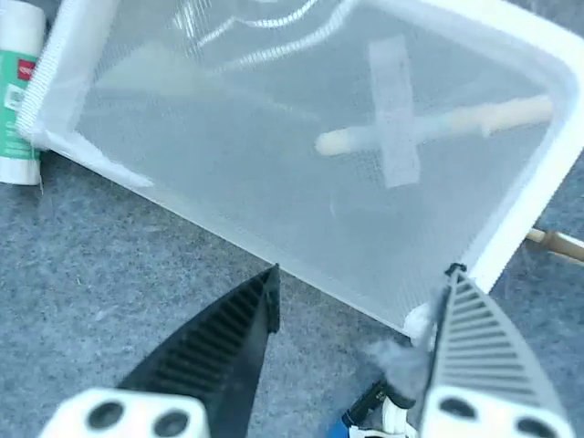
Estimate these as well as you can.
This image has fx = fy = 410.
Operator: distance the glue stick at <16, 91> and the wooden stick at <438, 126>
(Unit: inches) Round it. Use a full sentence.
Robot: As the crow flies, the glue stick at <16, 91> to the wooden stick at <438, 126> is 8 inches.
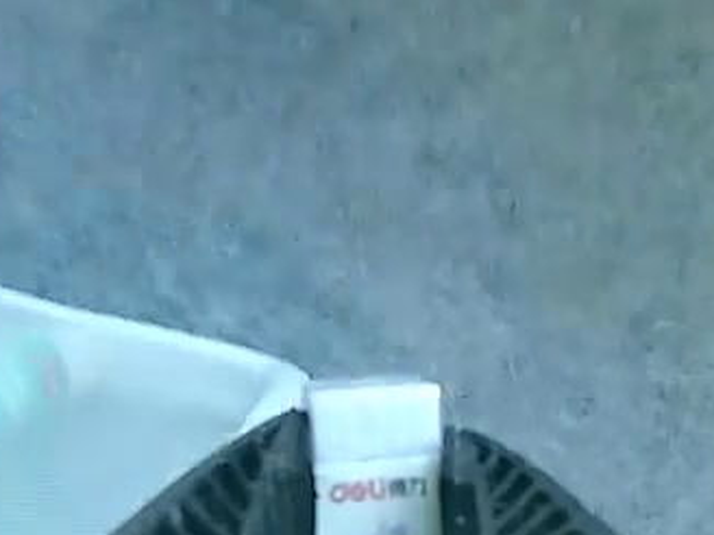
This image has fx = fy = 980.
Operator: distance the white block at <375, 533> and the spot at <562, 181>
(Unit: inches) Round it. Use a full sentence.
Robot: As the crow flies, the white block at <375, 533> to the spot at <562, 181> is 8 inches.
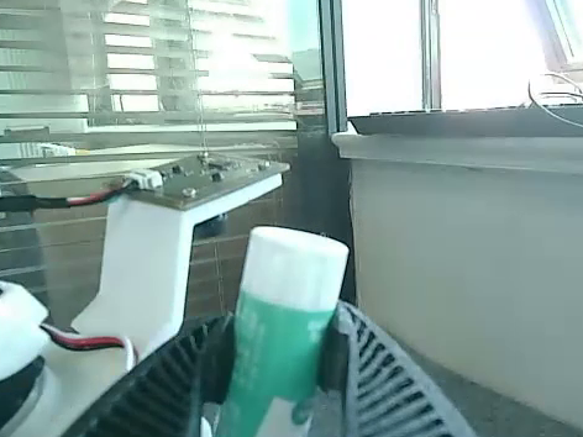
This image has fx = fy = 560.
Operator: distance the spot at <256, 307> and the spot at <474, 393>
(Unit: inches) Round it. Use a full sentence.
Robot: As the crow flies, the spot at <256, 307> to the spot at <474, 393> is 20 inches.
